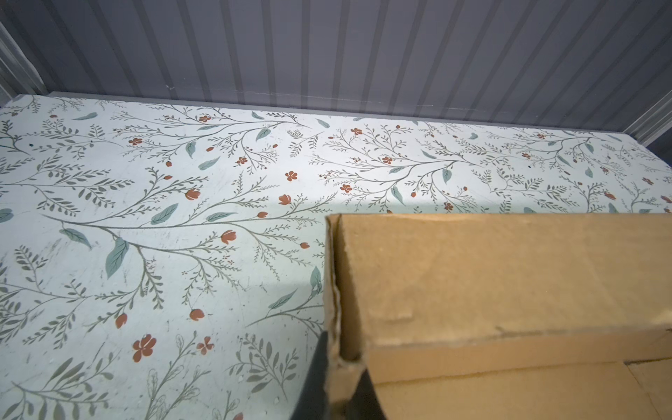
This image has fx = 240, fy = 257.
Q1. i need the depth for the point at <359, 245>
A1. The depth is 0.080 m.

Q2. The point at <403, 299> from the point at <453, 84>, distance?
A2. Approximately 0.489 m.

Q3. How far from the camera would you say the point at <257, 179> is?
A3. The point at <257, 179> sits about 0.301 m away.

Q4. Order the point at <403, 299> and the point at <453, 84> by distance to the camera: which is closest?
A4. Should be the point at <403, 299>.

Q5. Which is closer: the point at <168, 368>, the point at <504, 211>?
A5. It's the point at <168, 368>.

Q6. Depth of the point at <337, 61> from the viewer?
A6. I'd say 0.395 m.

